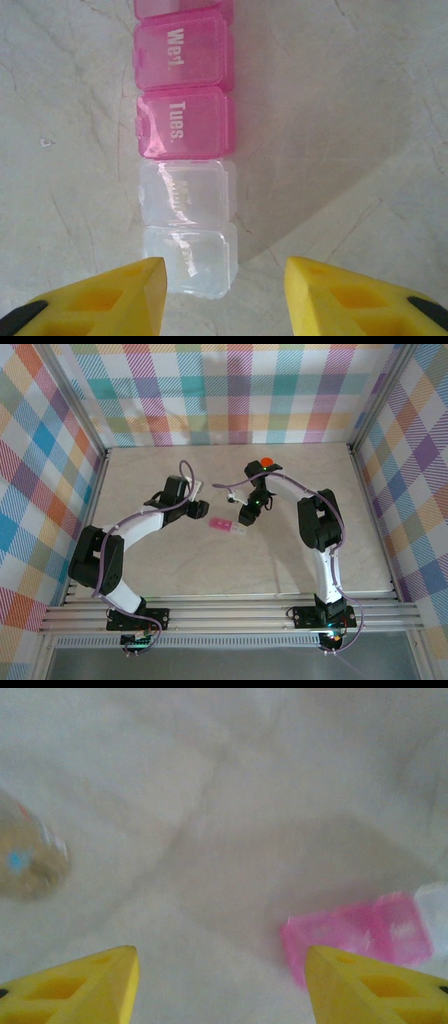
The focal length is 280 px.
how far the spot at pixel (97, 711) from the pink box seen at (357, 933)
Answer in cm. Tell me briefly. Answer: Approximately 24.7 centimetres.
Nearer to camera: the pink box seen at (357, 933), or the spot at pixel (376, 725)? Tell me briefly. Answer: Closer: the pink box seen at (357, 933)
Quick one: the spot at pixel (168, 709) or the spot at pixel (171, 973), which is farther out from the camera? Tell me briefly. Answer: The spot at pixel (168, 709) is the more distant one.
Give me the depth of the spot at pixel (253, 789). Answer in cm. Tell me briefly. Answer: 20.8 centimetres.
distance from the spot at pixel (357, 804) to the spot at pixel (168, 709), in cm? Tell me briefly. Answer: Roughly 16.9 centimetres in a straight line.
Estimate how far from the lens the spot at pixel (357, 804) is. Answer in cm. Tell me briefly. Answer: The camera is 21.3 centimetres from the spot at pixel (357, 804).
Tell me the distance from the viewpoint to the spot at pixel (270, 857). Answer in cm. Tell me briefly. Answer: Its depth is about 19.4 centimetres.
